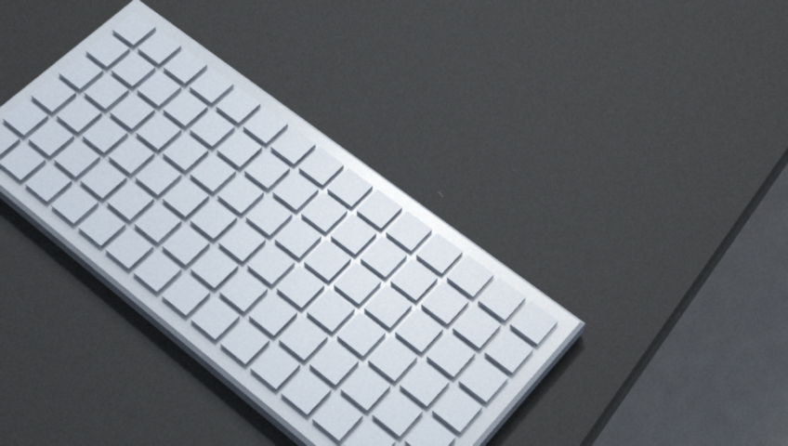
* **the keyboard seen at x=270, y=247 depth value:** 25 in
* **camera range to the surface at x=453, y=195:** 27 in
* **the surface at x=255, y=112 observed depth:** 27 in
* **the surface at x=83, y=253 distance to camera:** 25 in
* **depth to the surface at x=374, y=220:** 26 in
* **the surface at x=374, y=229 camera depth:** 26 in
